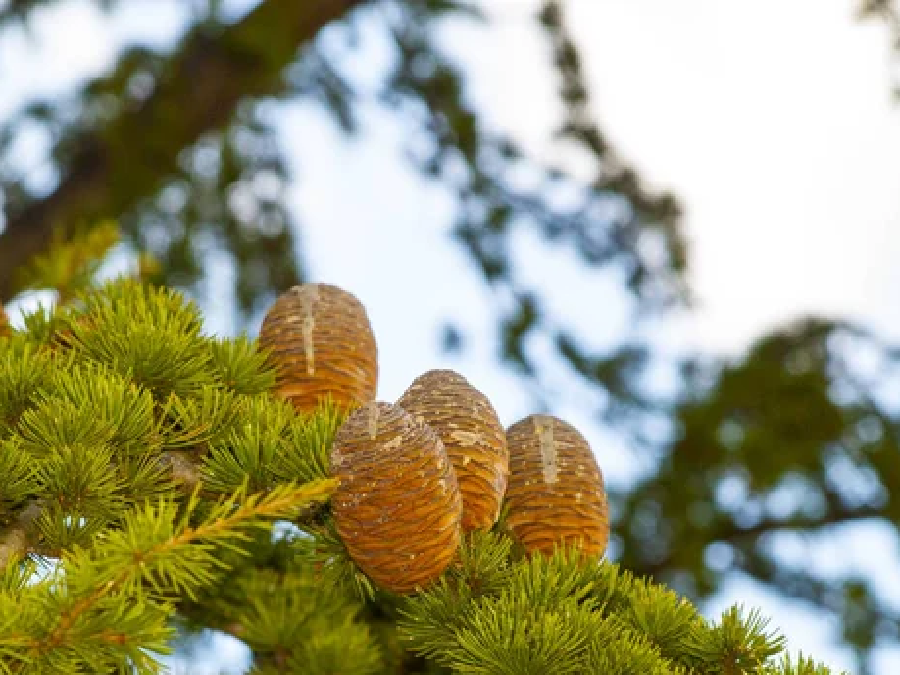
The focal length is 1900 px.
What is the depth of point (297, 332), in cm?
93.6
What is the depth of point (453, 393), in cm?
89.1
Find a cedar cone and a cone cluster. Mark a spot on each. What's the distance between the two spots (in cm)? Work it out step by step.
Cedar cone: pixel (395, 497), depth ≈ 80.1 cm
Cone cluster: pixel (428, 450), depth ≈ 80.8 cm
Difference across the image ≈ 2.4 cm
Depth difference = 80.8 - 80.1 = 0.7 cm
Total distance = √(difference across the image² + depth difference²) = √(2.4² + 0.7²) = 2.5 cm
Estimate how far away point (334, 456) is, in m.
0.81
